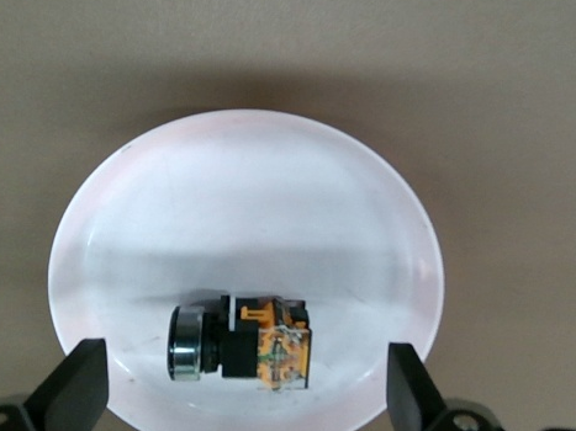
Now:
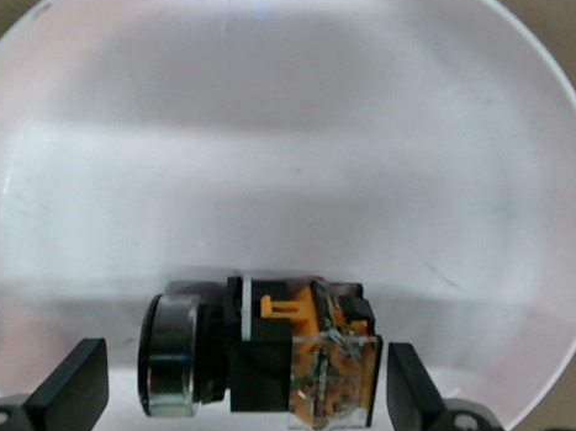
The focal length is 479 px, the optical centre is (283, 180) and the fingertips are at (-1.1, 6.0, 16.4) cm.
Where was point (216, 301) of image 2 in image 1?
[213, 310]
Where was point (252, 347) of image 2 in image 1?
[235, 335]
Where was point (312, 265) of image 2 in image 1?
[274, 289]
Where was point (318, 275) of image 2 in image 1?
[278, 295]
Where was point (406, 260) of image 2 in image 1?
[333, 287]
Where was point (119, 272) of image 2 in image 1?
[153, 292]
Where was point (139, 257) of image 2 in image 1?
[167, 283]
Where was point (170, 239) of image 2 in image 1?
[186, 272]
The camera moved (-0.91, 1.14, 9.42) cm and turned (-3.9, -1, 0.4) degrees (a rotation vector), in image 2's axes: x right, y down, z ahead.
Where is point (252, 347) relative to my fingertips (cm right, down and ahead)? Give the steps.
In image 1: (235, 335)
Lens distortion: small
Corrected for the turn = (235, 335) rotated by (3.9, 1, -0.4) degrees = (245, 300)
Disparity in y = 300 - 347 = -47 px
Pixels from centre = 300 - 180 = 120 px
Depth = (focal length · move down - pixels from centre · move ahead) / disparity = (479 · 1.14 - 120 · 9.42) / (-47) = (546.06 - 1130.4) / (-47) = -584.34 / (-47) = 12.4 cm
Right of the camera = (x - centre x) · depth / focal length = (252 - 283) · 12.4 / 479 = -0.8 cm
Down from the camera = (y - centre y) · depth / focal length = (347 - 180) · 12.4 / 479 = 4.3 cm
Offset = (right, down, depth) - fingertips = (-0.8, 4.3, 12.4) - (-1.1, 6.0, 16.4) = (0.3, -1.7, -4.0) cm
Is that point where the fingertips would close? no
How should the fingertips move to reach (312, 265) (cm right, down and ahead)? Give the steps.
In image 1: (274, 289)
Lens distortion: small
Corrected for the turn = (274, 289) rotated by (3.9, 1, -0.4) degrees = (283, 255)
Disparity in x = 283 - 312 = -29 px
Pixels from centre = 283 - 283 = 0 px
Depth = (focal length · move right - pixels from centre · move ahead) / disparity = (479 · (-0.91) - 0 · 9.42) / (-29) = (-435.89 - 0) / (-29) = -435.89 / (-29) = 15.0 cm
Right of the camera = (x - centre x) · depth / focal length = (312 - 283) · 15.0 / 479 = 0.9 cm
Down from the camera = (y - centre y) · depth / focal length = (265 - 180) · 15.0 / 479 = 2.7 cm
Offset = (right, down, depth) - fingertips = (0.9, 2.7, 15.0) - (-1.1, 6.0, 16.4) = (2.0, -3.3, -1.4) cm
Is that point where the fingertips would close? no
